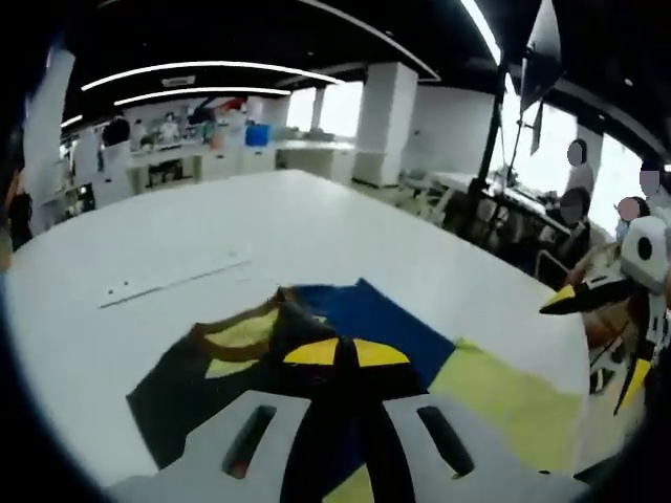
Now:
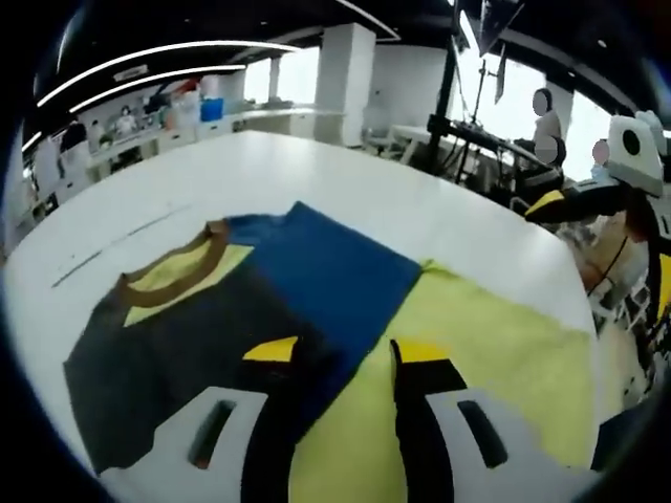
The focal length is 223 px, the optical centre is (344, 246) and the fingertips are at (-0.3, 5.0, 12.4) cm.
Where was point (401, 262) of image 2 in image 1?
[438, 339]
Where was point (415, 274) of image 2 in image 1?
[449, 350]
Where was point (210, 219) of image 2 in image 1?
[281, 285]
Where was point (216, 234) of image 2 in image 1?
[288, 300]
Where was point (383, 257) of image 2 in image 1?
[424, 333]
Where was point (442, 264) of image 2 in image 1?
[471, 341]
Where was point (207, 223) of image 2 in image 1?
[278, 289]
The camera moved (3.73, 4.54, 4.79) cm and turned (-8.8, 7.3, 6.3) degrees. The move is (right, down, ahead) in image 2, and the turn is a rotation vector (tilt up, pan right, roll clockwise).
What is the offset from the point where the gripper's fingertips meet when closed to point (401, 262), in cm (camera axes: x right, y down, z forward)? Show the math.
In image 1: (438, 339)
Lens distortion: too large to triangulate
Depth by eye ≈ 18.9 cm
Right of the camera = (x - centre x) · depth / focal length = (401 - 344) · 18.9 / 223 = 4.8 cm
Down from the camera = (y - centre y) · depth / focal length = (262 - 246) · 18.9 / 223 = 1.4 cm
From the fingertips = (right, down, depth) - fingertips = (4.8, 1.4, 18.9) - (-0.3, 5.0, 12.4) = (5.1, -3.6, 6.5) cm
Between the fingers? no
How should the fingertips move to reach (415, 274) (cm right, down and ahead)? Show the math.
In image 1: (449, 350)
Lens distortion: too large to triangulate
Depth by eye ≈ 18.1 cm
Right of the camera ≈ 6.0 cm
Down from the camera ≈ 2.3 cm
From the fingertips = (right, down, depth) - fingertips = (6.0, 2.3, 18.1) - (-0.3, 5.0, 12.4) = (6.3, -2.7, 5.7) cm
Between the fingers? no
